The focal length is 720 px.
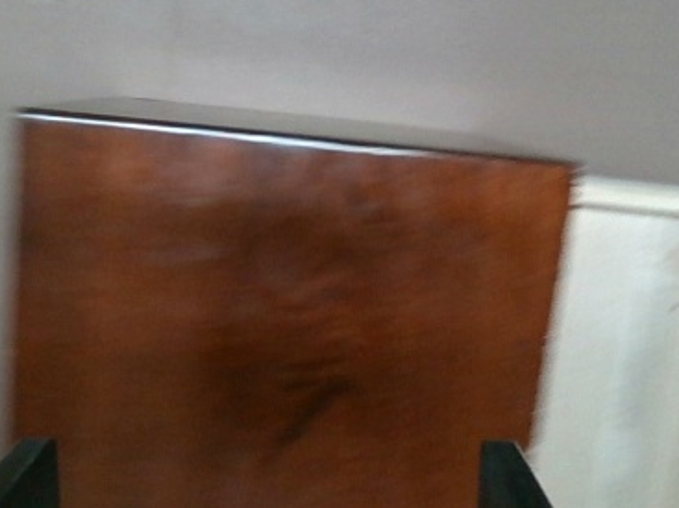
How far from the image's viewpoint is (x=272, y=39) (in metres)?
0.507

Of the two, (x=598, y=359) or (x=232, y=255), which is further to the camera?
(x=598, y=359)

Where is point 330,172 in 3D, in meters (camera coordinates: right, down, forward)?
(-0.004, -0.037, 0.324)

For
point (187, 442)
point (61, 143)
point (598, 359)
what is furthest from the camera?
point (598, 359)

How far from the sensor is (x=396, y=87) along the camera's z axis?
0.523 m

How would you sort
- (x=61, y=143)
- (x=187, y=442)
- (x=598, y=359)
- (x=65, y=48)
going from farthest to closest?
(x=65, y=48) → (x=598, y=359) → (x=187, y=442) → (x=61, y=143)

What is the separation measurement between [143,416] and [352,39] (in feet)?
1.003

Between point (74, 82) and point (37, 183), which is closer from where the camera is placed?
point (37, 183)

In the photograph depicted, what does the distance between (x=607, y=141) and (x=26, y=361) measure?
0.433m

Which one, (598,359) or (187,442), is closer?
(187,442)

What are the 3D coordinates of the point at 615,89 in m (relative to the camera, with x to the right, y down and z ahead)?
(0.208, -0.125, 0.539)

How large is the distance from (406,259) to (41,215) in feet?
0.547

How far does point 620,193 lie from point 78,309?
0.284 m

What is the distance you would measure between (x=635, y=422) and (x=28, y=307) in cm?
37.2

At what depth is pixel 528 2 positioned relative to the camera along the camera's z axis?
0.518 meters

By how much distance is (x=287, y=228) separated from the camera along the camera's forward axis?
328 millimetres

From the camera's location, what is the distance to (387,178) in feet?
1.072

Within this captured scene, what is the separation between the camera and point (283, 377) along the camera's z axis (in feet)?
1.131

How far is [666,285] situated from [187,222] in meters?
0.305

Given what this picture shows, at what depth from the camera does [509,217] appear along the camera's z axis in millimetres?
336

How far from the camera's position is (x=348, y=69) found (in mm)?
517

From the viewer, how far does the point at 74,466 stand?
346 millimetres

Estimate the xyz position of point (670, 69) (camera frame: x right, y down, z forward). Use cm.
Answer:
(25.1, -14.1, 54.0)
